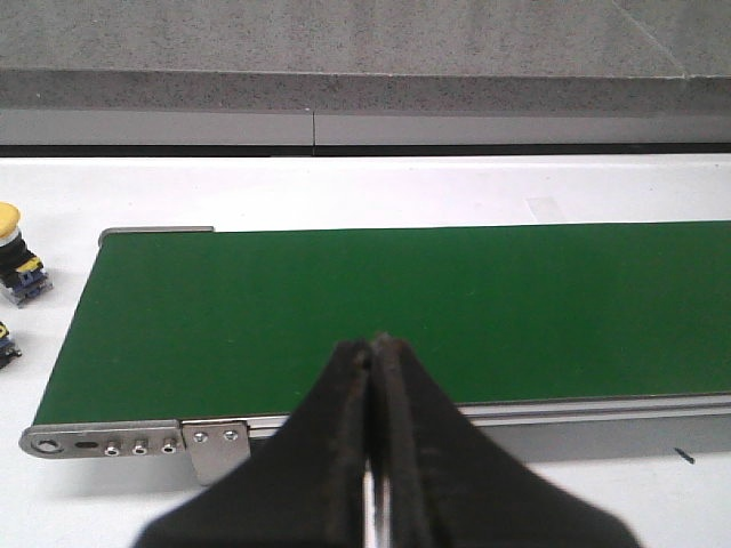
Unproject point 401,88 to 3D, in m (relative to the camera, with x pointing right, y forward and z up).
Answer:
(0.034, 0.549, 0.157)

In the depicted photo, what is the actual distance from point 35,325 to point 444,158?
0.412 m

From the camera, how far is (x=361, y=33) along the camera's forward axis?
60.3 cm

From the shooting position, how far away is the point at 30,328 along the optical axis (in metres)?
0.419

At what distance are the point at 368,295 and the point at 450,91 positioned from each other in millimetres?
276

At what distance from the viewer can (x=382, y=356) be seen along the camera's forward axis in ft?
0.338

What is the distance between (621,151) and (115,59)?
534mm

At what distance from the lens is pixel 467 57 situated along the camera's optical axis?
1.873 feet

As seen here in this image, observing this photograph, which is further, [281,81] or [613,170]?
[613,170]

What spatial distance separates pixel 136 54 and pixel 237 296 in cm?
31.3

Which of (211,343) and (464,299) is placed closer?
(211,343)

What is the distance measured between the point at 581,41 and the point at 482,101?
148mm

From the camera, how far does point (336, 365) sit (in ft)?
0.331

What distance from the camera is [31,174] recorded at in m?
0.554

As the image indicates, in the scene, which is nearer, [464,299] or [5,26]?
[464,299]

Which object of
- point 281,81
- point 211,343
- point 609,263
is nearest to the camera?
point 211,343

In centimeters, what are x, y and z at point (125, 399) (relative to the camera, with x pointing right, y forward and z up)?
(-13.0, 30.4, -8.1)

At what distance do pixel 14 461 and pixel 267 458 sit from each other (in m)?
0.355

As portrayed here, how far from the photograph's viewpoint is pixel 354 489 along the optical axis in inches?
2.73

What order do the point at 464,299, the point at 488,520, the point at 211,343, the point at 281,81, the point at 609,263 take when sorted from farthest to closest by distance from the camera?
the point at 281,81
the point at 609,263
the point at 464,299
the point at 211,343
the point at 488,520

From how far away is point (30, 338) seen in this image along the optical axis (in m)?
0.413

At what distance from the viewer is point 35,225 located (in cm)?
49.9

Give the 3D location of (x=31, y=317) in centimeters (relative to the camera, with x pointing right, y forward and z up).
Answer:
(-25.3, 42.6, -5.2)
